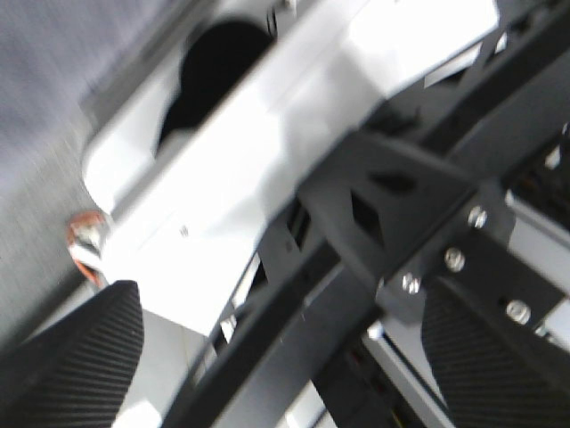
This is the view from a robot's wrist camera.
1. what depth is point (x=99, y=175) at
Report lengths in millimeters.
519 mm
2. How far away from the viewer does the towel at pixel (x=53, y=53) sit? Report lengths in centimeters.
15.8 cm
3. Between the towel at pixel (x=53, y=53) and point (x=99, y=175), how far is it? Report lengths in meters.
0.386 m
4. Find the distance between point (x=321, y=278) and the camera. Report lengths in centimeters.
31.9 cm
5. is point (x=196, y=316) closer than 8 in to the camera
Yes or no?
no
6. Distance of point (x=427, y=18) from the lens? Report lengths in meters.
0.406 m
